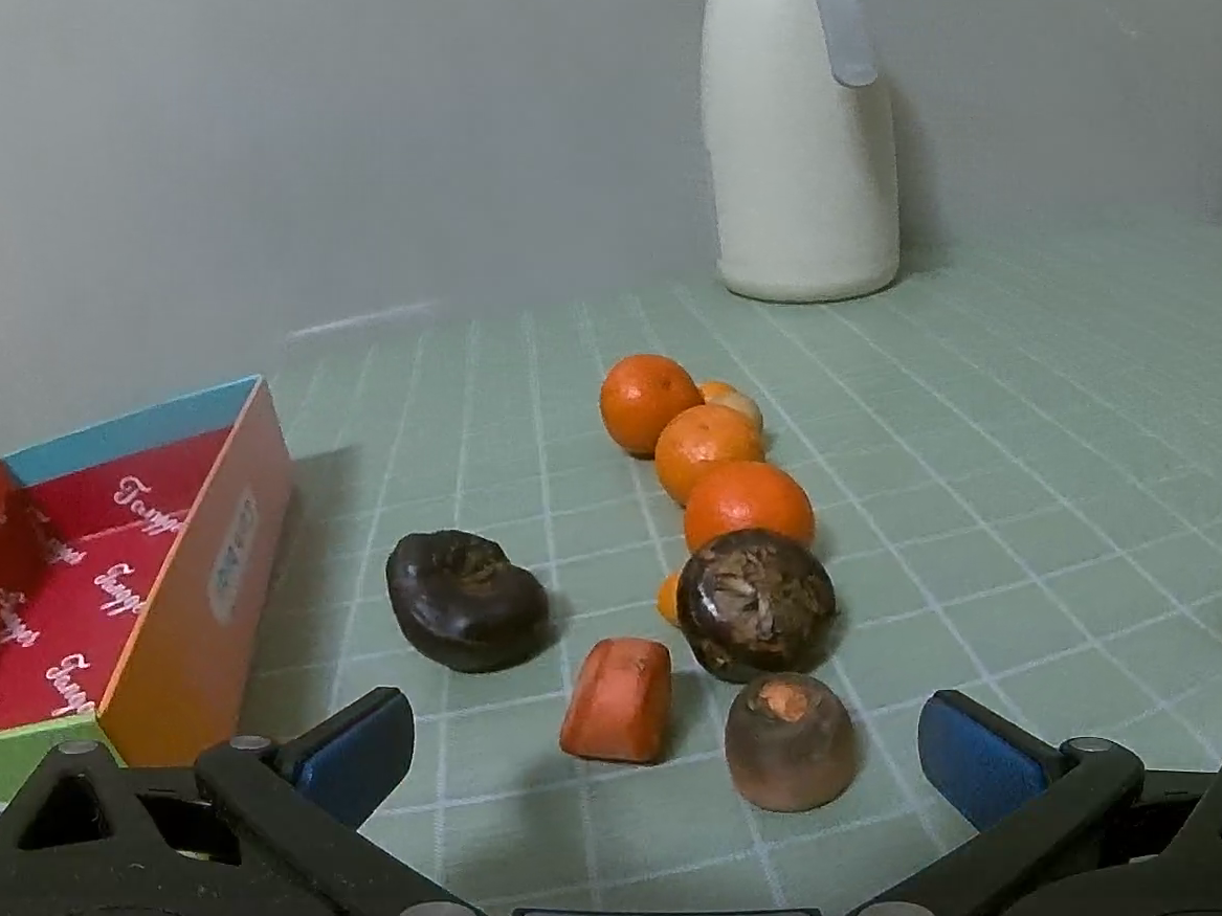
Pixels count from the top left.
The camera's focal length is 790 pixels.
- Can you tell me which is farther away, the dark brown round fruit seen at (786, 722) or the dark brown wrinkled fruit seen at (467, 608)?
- The dark brown wrinkled fruit.
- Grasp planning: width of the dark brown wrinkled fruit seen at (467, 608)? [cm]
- 4.8 cm.
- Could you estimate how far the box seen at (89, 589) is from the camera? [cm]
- 29.7 cm.
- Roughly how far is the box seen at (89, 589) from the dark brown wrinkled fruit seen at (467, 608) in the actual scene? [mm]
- 226 mm.
